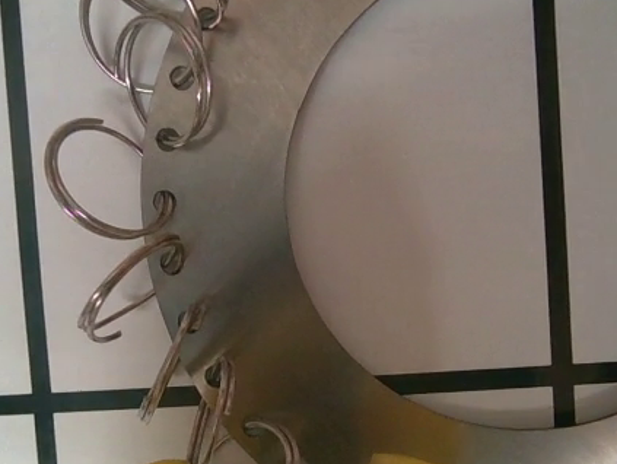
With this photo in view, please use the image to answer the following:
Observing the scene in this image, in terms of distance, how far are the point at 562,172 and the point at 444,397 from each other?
4.7cm

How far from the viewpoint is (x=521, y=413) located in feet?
0.354

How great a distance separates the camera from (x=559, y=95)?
0.361 feet

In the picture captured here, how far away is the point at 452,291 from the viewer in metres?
0.108

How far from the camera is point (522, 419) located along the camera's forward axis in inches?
4.25

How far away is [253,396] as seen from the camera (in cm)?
10.6

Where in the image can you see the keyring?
[283, 286]

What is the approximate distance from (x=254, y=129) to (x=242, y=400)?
5.1 centimetres

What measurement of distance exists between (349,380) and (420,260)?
2.6cm

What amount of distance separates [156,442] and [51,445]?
0.83 inches

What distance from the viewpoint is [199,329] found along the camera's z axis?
0.106 metres

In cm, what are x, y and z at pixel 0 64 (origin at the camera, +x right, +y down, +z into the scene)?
(-5.9, -3.2, 10.9)

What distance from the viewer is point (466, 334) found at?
0.108m

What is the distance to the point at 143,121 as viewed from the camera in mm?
109

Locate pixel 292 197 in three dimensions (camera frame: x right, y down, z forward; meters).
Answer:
(-0.003, -0.006, 0.109)
